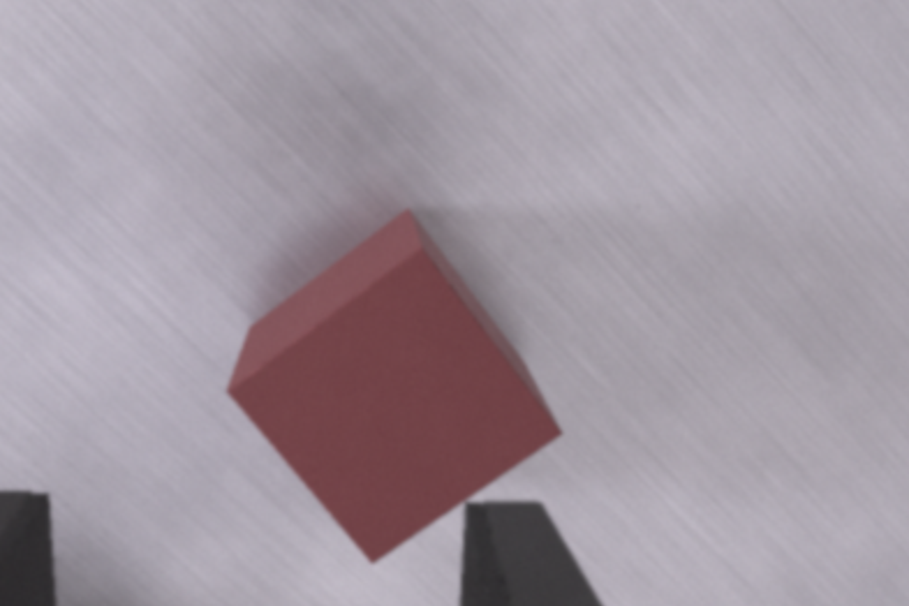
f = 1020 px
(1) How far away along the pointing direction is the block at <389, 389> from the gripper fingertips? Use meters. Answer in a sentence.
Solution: The along-axis distance from the fingertips to the block at <389, 389> works out to 0.081 m.
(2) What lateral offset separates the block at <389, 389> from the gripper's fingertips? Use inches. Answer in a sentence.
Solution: The lateral move that lines the hand up with the block at <389, 389> is 0.6 in to the right.
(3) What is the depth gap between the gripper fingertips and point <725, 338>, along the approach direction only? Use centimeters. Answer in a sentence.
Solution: The remaining forward travel before the fingers are even with point <725, 338> is 12.7 cm.
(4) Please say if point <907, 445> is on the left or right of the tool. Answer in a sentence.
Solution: For alignment with point <907, 445>, the direction of travel is right.
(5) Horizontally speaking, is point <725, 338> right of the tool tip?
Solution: Yes.
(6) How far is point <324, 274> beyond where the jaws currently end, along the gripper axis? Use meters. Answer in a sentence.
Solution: Along where the gripper points, the separation between its tips and point <324, 274> is 0.121 m.
